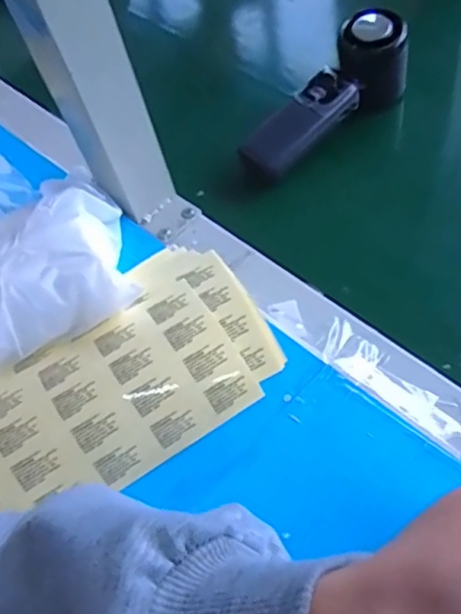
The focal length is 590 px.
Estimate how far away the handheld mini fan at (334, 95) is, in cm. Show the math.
Endpoints: (400, 16), (263, 182)
Physical size: about 17.1 cm
Size in pixels = sqrt((400 - 263)^2 + (182 - 16)^2) = 215 px
Distance from the camera = focal length * physical size / size in pixels = 590 * 17.1 / 215 = 46.9 cm
